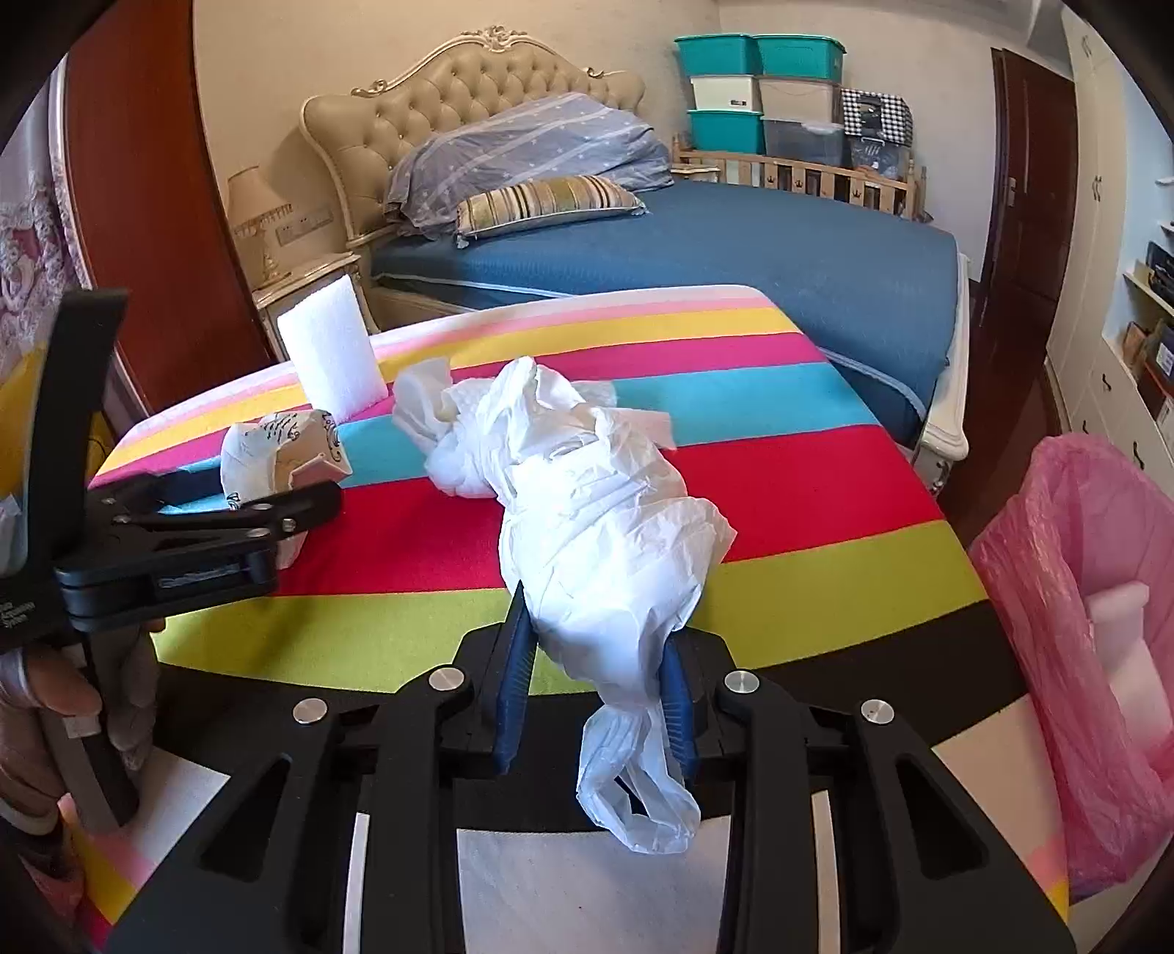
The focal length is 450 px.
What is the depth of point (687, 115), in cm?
247.6
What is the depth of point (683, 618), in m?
0.095
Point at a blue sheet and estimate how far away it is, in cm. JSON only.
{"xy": [870, 282], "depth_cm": 70.7}
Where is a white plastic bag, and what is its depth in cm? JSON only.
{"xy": [609, 548], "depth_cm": 9.6}
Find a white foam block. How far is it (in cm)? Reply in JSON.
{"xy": [323, 332], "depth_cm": 22.6}
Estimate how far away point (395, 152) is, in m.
1.390
